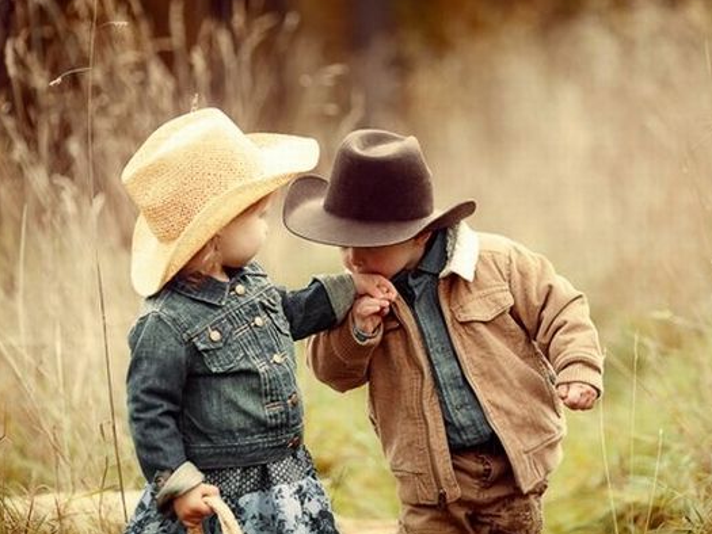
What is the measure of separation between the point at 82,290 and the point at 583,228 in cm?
589

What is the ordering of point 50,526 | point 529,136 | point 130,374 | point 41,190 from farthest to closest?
point 529,136, point 41,190, point 50,526, point 130,374

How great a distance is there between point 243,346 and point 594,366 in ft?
2.58

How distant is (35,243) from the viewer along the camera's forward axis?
898cm

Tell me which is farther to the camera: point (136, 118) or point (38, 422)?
point (136, 118)

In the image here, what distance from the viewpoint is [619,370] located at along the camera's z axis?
993cm

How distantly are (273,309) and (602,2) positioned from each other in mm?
14240

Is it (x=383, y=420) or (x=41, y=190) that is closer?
(x=383, y=420)

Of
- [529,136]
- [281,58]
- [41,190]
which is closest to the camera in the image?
[41,190]

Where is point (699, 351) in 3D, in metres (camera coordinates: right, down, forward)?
(1.07, 0.27, 7.65)

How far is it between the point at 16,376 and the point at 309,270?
17.7 feet

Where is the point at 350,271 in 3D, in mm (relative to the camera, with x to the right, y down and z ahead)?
(-12, 11, 5528)

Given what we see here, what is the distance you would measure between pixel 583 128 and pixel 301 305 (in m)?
8.78

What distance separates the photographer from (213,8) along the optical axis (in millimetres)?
24072

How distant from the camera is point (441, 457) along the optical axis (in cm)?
538

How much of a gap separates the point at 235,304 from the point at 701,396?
280cm

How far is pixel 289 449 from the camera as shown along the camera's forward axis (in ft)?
17.0

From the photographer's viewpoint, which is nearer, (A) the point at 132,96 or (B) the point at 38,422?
(B) the point at 38,422

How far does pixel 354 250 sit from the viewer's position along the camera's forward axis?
215 inches

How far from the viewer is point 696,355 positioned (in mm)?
7862

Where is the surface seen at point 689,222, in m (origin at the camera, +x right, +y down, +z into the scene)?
(1.53, -0.20, 11.18)

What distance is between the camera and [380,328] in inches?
212

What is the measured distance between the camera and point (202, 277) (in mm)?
5057
